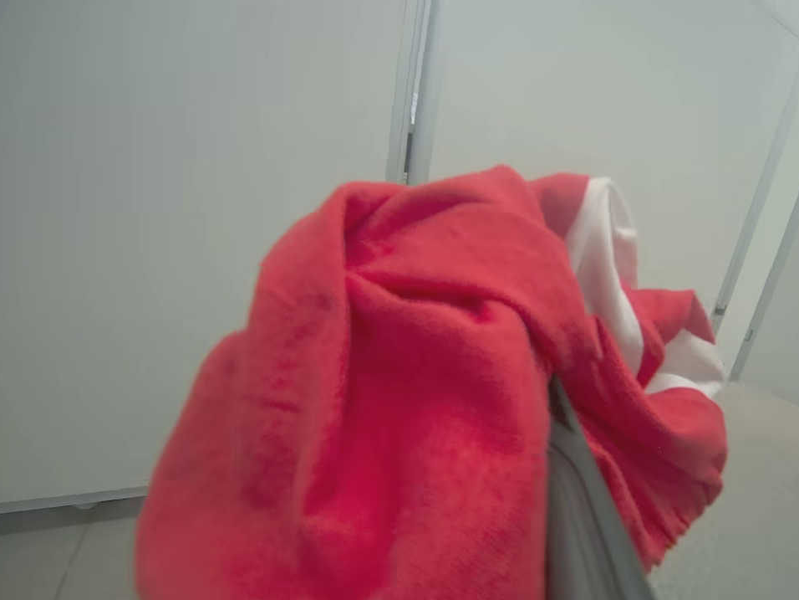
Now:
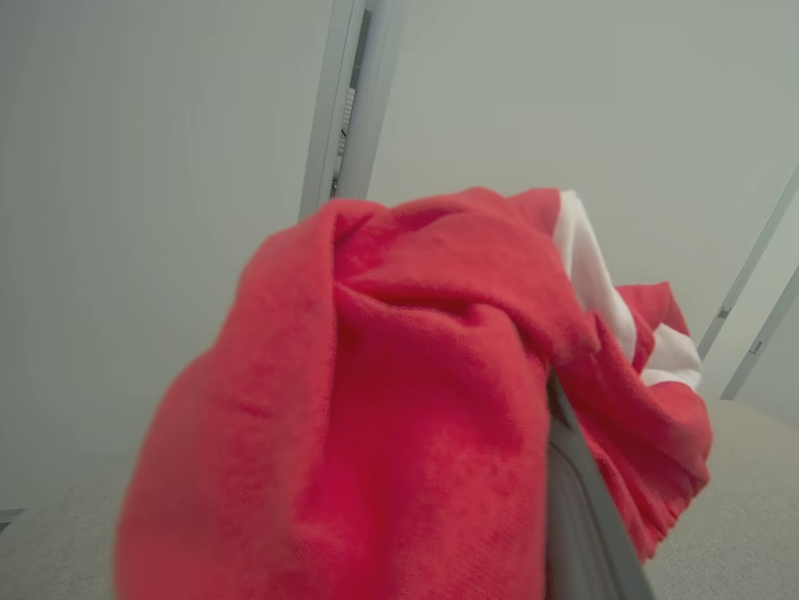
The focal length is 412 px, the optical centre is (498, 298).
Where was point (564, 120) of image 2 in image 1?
[552, 171]
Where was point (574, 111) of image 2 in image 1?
[559, 163]
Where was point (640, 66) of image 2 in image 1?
[605, 123]
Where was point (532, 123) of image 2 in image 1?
[528, 176]
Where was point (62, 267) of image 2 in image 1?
[234, 305]
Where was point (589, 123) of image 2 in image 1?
[572, 169]
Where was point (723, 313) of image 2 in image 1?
[719, 310]
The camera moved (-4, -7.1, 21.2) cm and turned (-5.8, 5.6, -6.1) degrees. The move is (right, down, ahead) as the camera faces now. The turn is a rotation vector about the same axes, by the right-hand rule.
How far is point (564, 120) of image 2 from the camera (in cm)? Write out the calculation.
In image 1: (552, 171)
Lens distortion: small
With the camera's turn undone = (552, 171) rotated by (5.8, -5.6, 6.1) degrees = (528, 130)
Parallax in x = 528 - 564 = -36 px
Pixels from centre = 528 - 498 = 30 px
Depth = (focal length * move right - pixels from centre * move ahead) / parallax = (412 * (-4) - 30 * 21.2) / (-36) = (-1648 - 636) / (-36) = -2284 / (-36) = 63.4 cm
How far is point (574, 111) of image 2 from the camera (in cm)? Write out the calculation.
In image 1: (559, 163)
Lens distortion: small
With the camera's turn undone = (559, 163) rotated by (5.8, -5.6, 6.1) degrees = (536, 122)
Parallax in x = 536 - 574 = -38 px
Pixels from centre = 536 - 498 = 38 px
Depth = (focal length * move right - pixels from centre * move ahead) / parallax = (412 * (-4) - 38 * 21.2) / (-38) = (-1648 - 805.6) / (-38) = -2453.6 / (-38) = 64.6 cm
